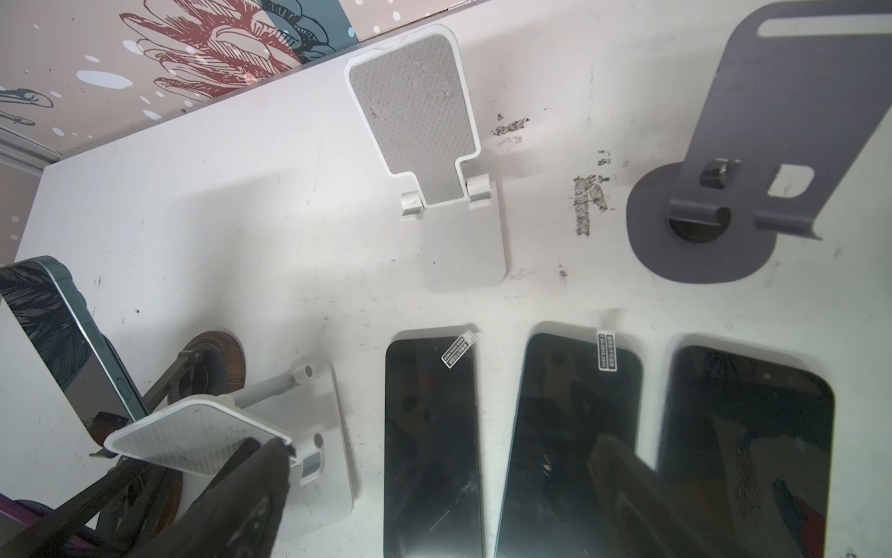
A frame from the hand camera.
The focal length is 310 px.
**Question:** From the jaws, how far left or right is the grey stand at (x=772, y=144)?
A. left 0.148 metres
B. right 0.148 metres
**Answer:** B.

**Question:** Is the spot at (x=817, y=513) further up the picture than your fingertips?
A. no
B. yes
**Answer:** A.

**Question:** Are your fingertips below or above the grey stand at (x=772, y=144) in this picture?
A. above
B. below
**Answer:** B.

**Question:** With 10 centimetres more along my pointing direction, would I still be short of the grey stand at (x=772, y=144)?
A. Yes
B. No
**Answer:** B.

